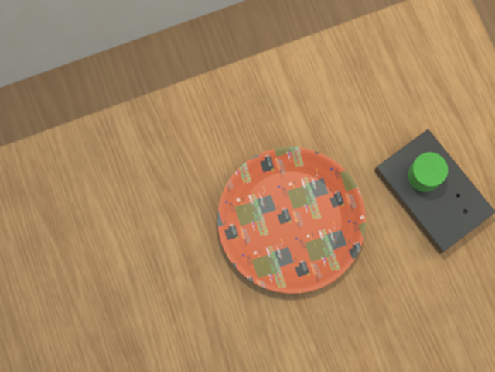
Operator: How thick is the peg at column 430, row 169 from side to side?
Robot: ~3.1 centimeters
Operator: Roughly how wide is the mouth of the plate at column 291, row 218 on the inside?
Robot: ~13.3 centimeters
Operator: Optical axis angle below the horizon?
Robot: ~77 deg
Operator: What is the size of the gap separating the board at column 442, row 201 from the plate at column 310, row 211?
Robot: ~2.4 centimeters
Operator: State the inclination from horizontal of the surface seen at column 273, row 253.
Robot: ~0 deg
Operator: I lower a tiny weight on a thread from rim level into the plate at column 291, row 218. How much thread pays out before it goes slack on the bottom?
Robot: ~0.9 centimeters
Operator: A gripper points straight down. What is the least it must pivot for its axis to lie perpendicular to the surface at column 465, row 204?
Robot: ~0 deg
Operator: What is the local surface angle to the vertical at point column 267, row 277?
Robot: ~66 deg
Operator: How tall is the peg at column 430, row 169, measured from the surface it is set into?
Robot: ~2.5 centimeters
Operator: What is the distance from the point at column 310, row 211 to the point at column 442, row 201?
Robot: ~12.3 centimeters
